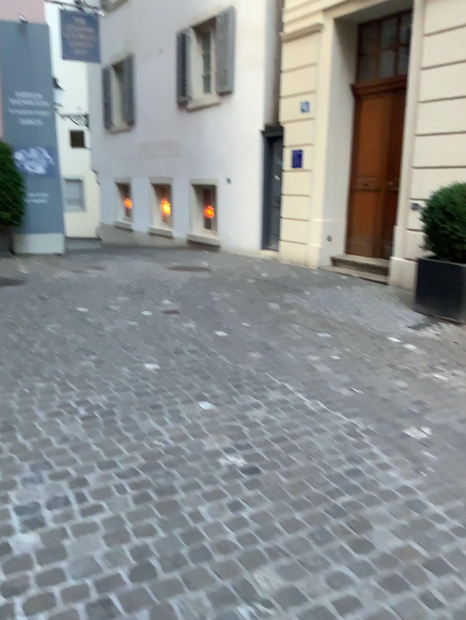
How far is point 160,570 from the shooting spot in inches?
71.3

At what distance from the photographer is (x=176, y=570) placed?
182cm

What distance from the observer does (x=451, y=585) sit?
185 cm

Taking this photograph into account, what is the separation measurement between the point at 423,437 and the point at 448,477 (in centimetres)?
40

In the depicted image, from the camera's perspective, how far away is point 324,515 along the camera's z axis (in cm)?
219

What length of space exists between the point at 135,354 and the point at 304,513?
2.04m

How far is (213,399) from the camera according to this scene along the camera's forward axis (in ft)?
10.6

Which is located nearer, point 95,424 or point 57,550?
point 57,550

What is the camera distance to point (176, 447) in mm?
2635

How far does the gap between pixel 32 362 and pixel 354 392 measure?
2168mm

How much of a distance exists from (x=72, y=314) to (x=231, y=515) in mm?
3073

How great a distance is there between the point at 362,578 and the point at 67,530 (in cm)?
106

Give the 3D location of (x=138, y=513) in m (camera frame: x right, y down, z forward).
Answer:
(-0.37, 0.79, 2.11)

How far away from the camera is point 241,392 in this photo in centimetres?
341

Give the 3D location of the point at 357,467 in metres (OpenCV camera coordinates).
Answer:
(0.60, 0.76, 2.59)

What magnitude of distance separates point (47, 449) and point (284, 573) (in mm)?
1281

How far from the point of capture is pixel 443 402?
11.7 feet

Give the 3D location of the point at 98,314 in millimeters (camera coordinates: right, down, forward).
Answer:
(-1213, 38, 4812)

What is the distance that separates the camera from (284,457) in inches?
103
